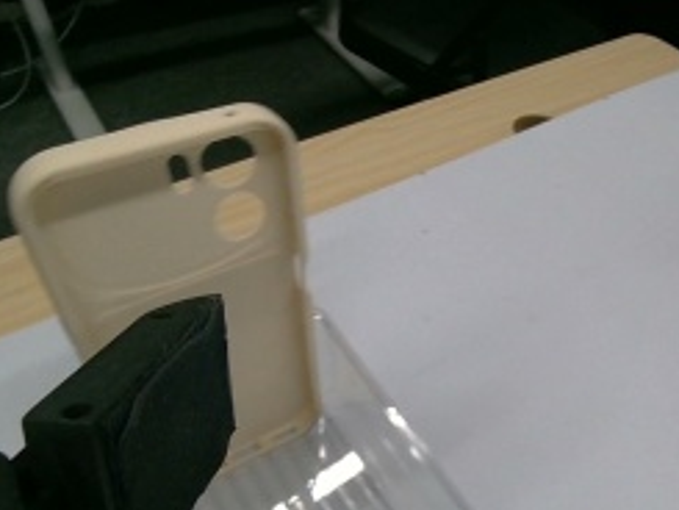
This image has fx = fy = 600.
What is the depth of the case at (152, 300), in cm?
20.4
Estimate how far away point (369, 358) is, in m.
0.334
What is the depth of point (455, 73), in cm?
93.1
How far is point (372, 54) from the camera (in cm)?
101.7
